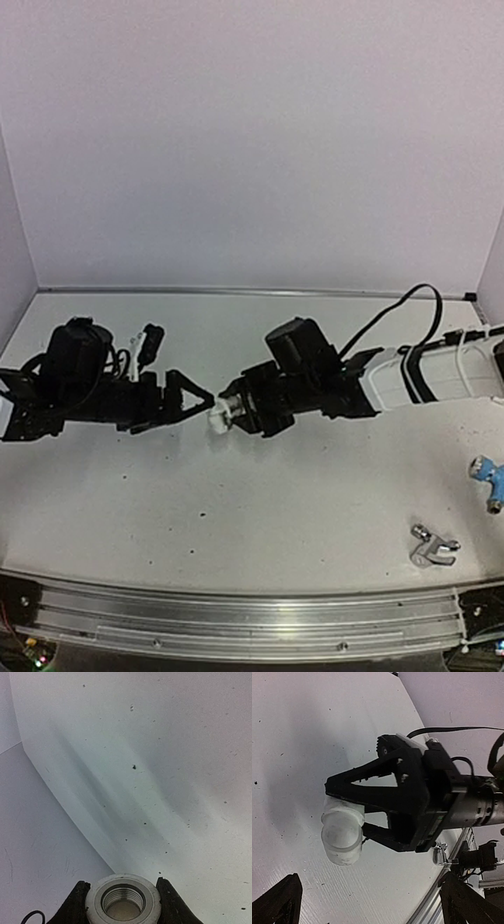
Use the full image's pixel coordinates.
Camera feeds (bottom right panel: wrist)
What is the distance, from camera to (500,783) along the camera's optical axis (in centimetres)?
14.0

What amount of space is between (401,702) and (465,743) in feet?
0.941

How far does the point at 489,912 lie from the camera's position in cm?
5.3

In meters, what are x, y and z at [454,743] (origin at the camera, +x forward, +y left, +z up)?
(0.637, -0.299, 0.211)

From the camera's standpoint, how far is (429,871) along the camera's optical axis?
413mm

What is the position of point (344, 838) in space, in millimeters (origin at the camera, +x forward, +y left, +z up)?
(135, 26, -32)

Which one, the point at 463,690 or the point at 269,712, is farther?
the point at 463,690

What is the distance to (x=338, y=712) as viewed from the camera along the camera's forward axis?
1.054ft

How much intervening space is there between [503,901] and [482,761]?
121.4 cm

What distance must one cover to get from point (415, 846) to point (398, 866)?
0.188 meters

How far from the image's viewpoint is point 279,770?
0.684 feet

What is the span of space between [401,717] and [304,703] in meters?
0.339

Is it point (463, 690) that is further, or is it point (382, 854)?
point (463, 690)

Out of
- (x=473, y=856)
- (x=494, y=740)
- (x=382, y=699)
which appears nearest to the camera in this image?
(x=382, y=699)

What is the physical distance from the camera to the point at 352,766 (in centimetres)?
31.0

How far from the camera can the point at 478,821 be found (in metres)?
0.158

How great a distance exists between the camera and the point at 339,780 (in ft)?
0.487
